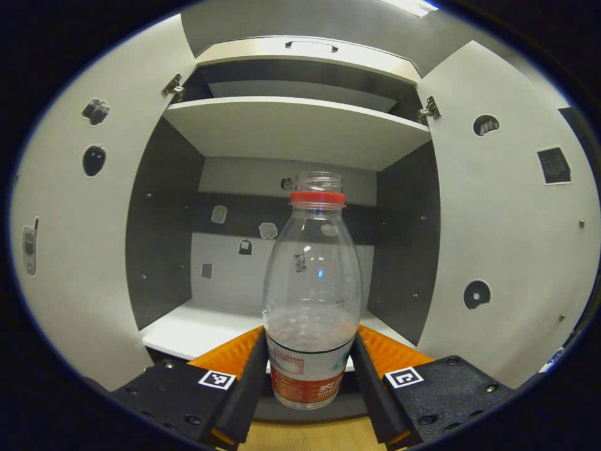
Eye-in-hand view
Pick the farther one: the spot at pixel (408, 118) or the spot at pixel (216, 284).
The spot at pixel (216, 284)
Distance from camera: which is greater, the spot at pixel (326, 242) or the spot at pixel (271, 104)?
The spot at pixel (271, 104)
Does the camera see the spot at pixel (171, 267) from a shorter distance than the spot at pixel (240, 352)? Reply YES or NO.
NO
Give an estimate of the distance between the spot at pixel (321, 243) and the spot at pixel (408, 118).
17.0 inches
